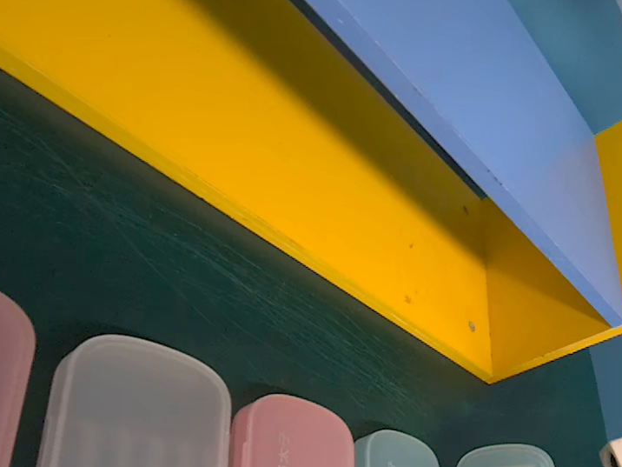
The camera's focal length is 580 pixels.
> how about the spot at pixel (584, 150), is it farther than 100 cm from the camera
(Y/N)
N
